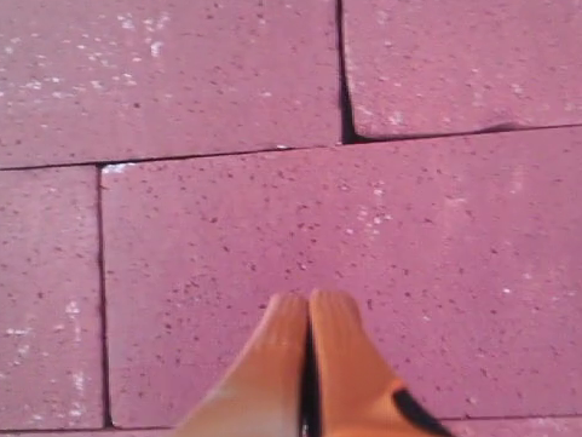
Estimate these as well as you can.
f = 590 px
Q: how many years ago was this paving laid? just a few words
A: can't tell from a photo
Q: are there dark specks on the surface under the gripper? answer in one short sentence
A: yes, it's dotted with small dark specks.
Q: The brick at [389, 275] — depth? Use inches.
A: 10.1 inches
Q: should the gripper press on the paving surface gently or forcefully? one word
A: gently
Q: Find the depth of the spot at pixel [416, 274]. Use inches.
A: 10.0 inches
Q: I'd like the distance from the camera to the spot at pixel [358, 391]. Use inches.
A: 3.2 inches
